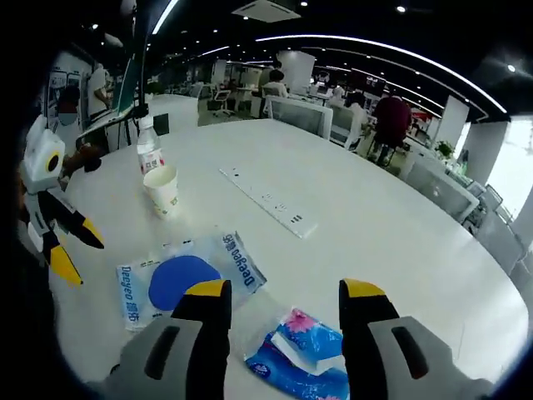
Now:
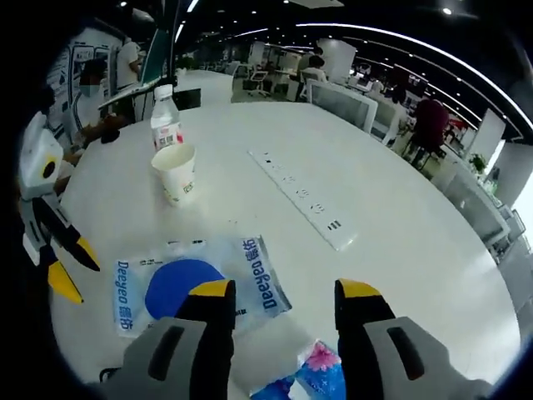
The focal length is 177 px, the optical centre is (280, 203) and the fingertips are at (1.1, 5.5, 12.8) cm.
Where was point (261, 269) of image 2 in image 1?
[239, 255]
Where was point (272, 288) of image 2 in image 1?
[250, 268]
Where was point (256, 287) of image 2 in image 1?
[237, 269]
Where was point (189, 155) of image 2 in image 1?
[173, 174]
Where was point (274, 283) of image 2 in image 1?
[251, 264]
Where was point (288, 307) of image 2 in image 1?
[264, 280]
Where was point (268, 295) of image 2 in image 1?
[247, 273]
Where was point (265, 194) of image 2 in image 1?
[236, 201]
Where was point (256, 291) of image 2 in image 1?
[238, 272]
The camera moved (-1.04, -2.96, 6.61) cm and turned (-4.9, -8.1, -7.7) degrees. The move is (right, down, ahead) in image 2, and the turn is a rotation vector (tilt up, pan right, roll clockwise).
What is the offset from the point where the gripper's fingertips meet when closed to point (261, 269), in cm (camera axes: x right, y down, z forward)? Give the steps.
Match in image 1: (239, 255)
Lens distortion: small
Without the rotation = (239, 255) rotated by (4.9, 8.1, 7.7) degrees = (260, 234)
Disparity in y = 234 - 269 = -35 px
Pixels from centre = 234 - 203 = 31 px
Depth = (focal length * move down - pixels from centre * move ahead) / disparity = (177 * (-2.96) - 31 * 6.61) / (-35) = (-523.92 - 204.91) / (-35) = -728.83 / (-35) = 20.8 cm
Right of the camera ~ -2.4 cm
Down from the camera ~ 8.2 cm
From the fingertips = (right, down, depth) - fingertips = (-2.4, 8.2, 20.8) - (1.1, 5.5, 12.8) = (-3.5, 2.7, 8.0) cm
Would the fingertips close on that exact spot? no
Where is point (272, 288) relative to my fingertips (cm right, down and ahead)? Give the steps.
Match in image 1: (250, 268)
Lens distortion: too large to triangulate
Estimated depth ~ 18.3 cm
Right of the camera ~ -0.9 cm
Down from the camera ~ 9.6 cm
From the fingertips = (right, down, depth) - fingertips = (-0.9, 9.6, 18.3) - (1.1, 5.5, 12.8) = (-2.0, 4.1, 5.5) cm
Would the fingertips close on that exact spot? no
